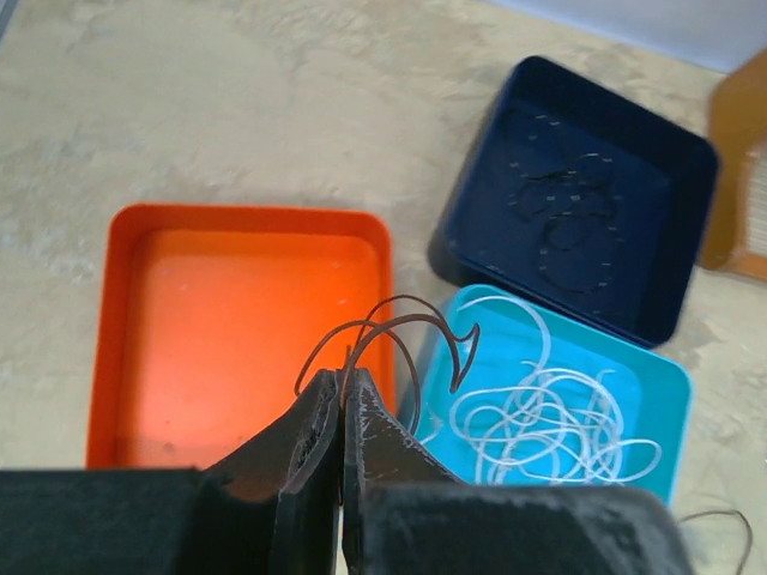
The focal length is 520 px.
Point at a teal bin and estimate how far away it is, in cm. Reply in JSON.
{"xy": [646, 382], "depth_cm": 40.6}
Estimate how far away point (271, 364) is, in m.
0.376
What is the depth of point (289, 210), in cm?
34.4
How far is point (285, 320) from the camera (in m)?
0.384
